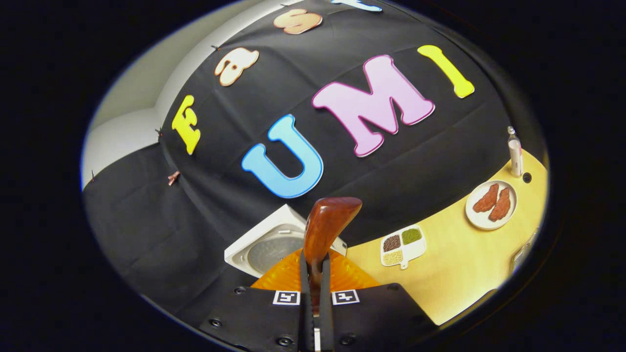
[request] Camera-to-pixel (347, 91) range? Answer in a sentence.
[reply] It's 17.6 in away.
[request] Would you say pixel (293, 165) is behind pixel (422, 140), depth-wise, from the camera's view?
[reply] Yep.
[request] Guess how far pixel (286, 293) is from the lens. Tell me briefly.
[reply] Roughly 2.5 in from the viewpoint.
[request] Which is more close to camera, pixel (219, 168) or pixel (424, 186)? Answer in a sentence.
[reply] That's pixel (424, 186).
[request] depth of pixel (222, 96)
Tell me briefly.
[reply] 20.9 in, roughly.
